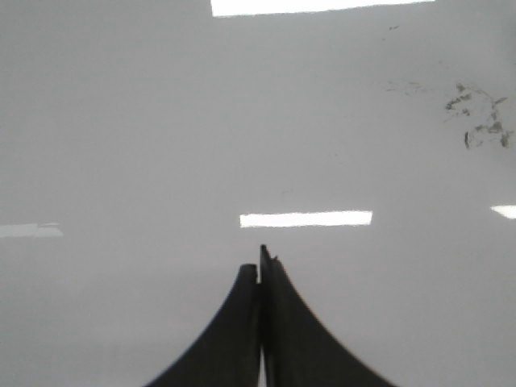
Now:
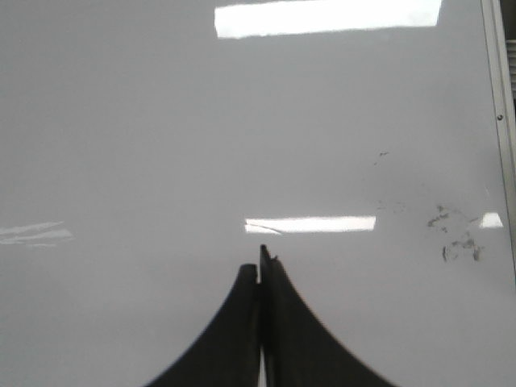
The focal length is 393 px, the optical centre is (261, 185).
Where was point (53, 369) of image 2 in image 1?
[1, 286]
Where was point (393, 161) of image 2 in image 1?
[404, 36]
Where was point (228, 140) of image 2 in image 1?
[210, 17]
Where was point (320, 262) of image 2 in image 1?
[319, 154]
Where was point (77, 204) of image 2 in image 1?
[32, 93]
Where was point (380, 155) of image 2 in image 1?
[389, 30]
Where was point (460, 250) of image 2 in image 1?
[486, 135]
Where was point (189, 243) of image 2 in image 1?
[164, 135]
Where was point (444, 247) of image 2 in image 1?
[466, 133]
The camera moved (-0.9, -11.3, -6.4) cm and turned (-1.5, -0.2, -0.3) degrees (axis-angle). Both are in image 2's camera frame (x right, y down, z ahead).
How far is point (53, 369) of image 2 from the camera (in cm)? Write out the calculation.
Match in image 1: (1, 286)
Lens distortion: small
Corrected for the turn = (1, 286) rotated by (1.5, 0.2, 0.3) degrees = (4, 274)
Disparity in y = 274 − 369 = -95 px
Pixels from centre = 274 − 185 = 89 px
Depth = (focal length × move down − pixels from centre × move ahead) ÷ disparity = (393 × (-11.3) − 89 × (-6.4)) ÷ (-95) = (-4440.9 − (-569.6)) ÷ (-95) = -3871.3 ÷ (-95) = 40.8 cm
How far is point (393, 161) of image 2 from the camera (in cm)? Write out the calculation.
Match in image 1: (404, 36)
Lens distortion: small
Corrected for the turn = (404, 36) rotated by (1.5, 0.2, 0.3) degrees = (408, 25)
Disparity in y = 25 − 161 = -136 px
Pixels from centre = 25 − 185 = -160 px
Depth = (focal length × move down − pixels from centre × move ahead) ÷ disparity = (393 × (-11.3) − (-160) × (-6.4)) ÷ (-136) = (-4440.9 − 1024) ÷ (-136) = -5464.9 ÷ (-136) = 40.2 cm
